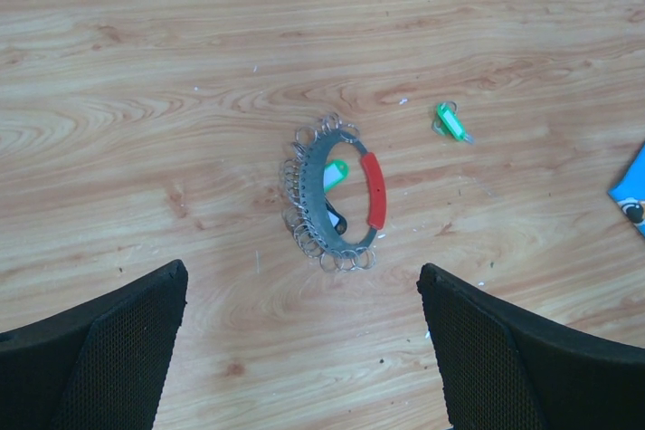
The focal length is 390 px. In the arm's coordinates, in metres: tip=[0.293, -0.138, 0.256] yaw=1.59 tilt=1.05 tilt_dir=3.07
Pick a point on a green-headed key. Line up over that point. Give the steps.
Green-headed key: pixel (335, 174)
Going straight down, the gripper lands at: (262, 279)
Gap right in the image ≈ 0.070 m
Gap up in the image ≈ 0.109 m
Image right, in the arm's axes = (cos(yaw), sin(yaw)) = (cos(1.59), sin(1.59)) = (-0.019, 1.000)
Image up, in the arm's axes = (-sin(yaw), cos(yaw)) = (-1.000, -0.019)
Move = gap right * image right + gap up * image up = 0.070 * (-0.019, 1.000) + 0.109 * (-1.000, -0.019) = (-0.110, 0.068) m
Target = tip + move = (0.293, -0.138) + (-0.110, 0.068) = (0.183, -0.070) m
Length of the move = sqrt((-0.110)^2 + 0.068^2) = 0.129 m
Lined up before the move (within 0.02 m)? 0.129 >= 0.02, so no
